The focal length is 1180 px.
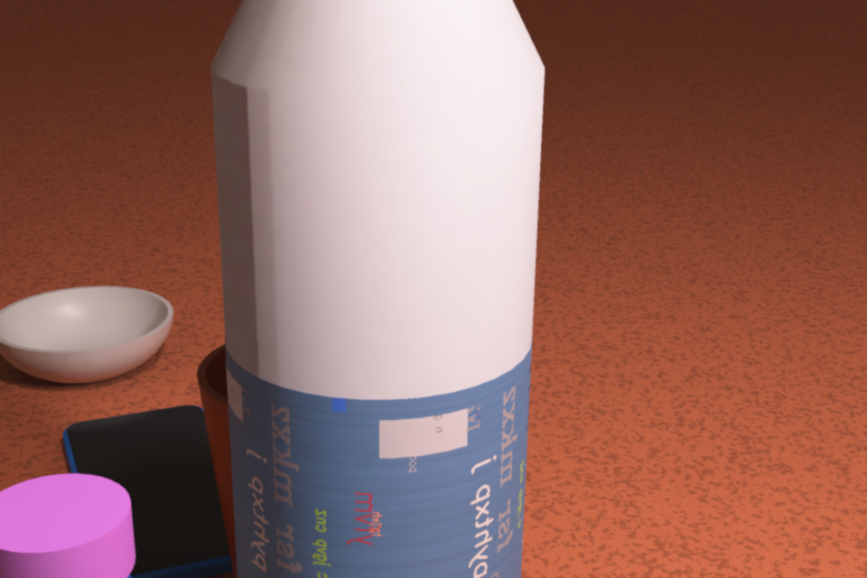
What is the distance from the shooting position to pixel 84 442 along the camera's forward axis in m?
0.584

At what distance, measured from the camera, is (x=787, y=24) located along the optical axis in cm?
207.1

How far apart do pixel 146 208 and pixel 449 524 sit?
722mm

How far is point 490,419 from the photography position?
316 millimetres

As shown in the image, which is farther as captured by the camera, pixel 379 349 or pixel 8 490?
pixel 379 349

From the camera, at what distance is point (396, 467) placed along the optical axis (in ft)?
1.007

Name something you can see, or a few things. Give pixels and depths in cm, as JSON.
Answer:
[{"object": "phone", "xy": [160, 487], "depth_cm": 54.4}]

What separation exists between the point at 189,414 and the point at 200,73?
1023mm

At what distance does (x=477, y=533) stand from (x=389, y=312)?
0.074 metres

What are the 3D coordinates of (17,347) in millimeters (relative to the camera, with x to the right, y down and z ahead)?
(-224, 31, 635)

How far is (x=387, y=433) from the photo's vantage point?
0.303m

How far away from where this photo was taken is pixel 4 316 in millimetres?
682

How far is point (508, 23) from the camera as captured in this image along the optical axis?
294 mm

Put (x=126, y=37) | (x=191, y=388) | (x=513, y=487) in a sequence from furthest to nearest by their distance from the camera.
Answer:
(x=126, y=37) → (x=191, y=388) → (x=513, y=487)

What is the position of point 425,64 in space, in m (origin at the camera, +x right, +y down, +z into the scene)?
(-0.002, -0.052, 0.275)

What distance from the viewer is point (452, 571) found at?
32.5 centimetres

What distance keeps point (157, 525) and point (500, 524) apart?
9.09 inches

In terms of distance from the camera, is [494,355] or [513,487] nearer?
[494,355]
